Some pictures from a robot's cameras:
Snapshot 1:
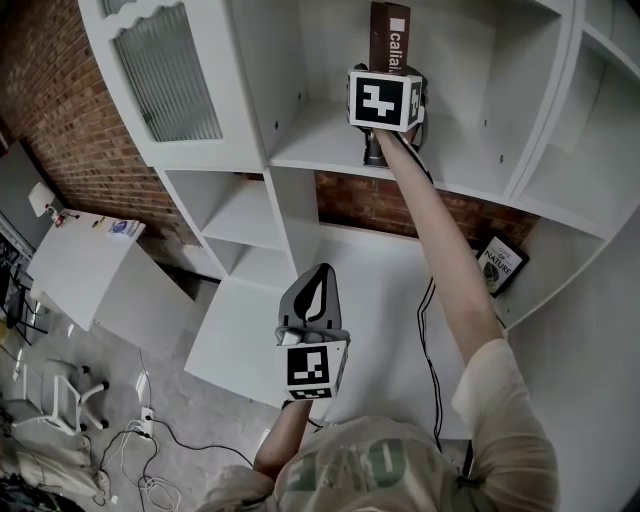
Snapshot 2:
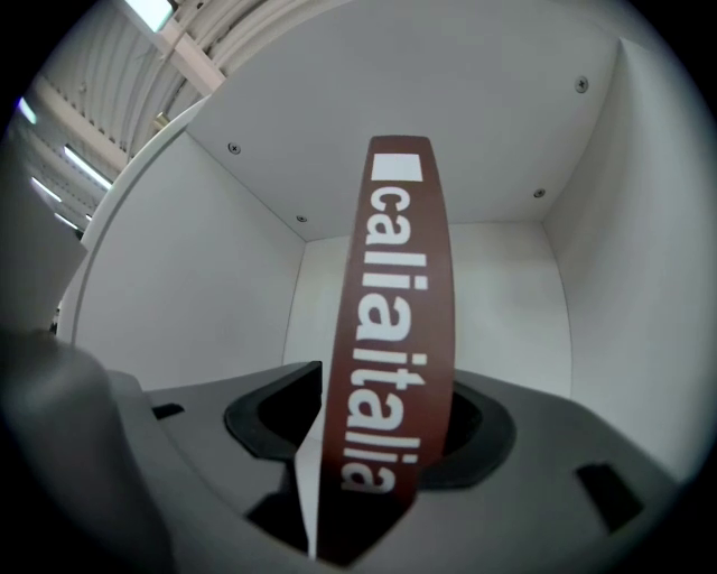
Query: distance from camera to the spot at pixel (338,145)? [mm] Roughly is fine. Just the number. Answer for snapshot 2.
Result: 127
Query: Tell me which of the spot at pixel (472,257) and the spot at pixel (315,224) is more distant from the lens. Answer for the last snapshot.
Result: spot at pixel (315,224)
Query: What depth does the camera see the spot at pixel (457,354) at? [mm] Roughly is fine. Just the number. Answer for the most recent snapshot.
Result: 166
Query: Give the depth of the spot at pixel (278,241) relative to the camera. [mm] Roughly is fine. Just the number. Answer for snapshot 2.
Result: 222
